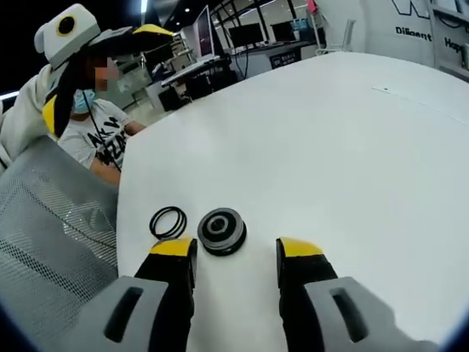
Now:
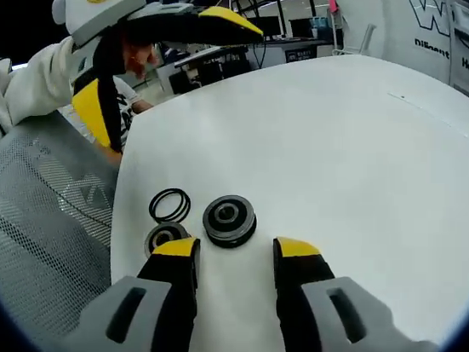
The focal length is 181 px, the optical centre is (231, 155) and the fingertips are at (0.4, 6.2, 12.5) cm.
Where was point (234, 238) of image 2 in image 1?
[226, 247]
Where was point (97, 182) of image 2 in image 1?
[98, 207]
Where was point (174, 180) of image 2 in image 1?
[171, 196]
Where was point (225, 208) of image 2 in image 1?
[217, 220]
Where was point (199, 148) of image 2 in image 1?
[191, 165]
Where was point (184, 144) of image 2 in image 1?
[177, 162]
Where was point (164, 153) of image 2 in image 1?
[159, 171]
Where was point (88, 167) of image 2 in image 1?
[87, 192]
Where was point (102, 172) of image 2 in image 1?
[102, 196]
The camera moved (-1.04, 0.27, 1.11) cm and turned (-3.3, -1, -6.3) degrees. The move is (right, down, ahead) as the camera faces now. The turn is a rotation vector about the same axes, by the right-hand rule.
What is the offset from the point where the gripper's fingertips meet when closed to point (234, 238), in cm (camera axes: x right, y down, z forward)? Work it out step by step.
Match in image 1: (226, 247)
Lens distortion: too large to triangulate
Depth: about 12.0 cm
Right of the camera: about 0.2 cm
Down from the camera: about 6.0 cm
Offset = (right, down, depth) - fingertips = (0.2, 6.0, 12.0) - (0.4, 6.2, 12.5) = (-0.2, -0.2, -0.5) cm
If I closed now, would that point be between the fingertips? yes
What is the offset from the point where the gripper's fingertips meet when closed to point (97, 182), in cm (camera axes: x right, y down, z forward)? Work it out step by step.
Match in image 1: (98, 207)
Lens distortion: too large to triangulate
Depth: about 23.6 cm
Right of the camera: about -22.0 cm
Down from the camera: about 4.5 cm
Offset = (right, down, depth) - fingertips = (-22.0, 4.5, 23.6) - (0.4, 6.2, 12.5) = (-22.4, -1.7, 11.1) cm
If I closed now, would that point be between the fingertips? no
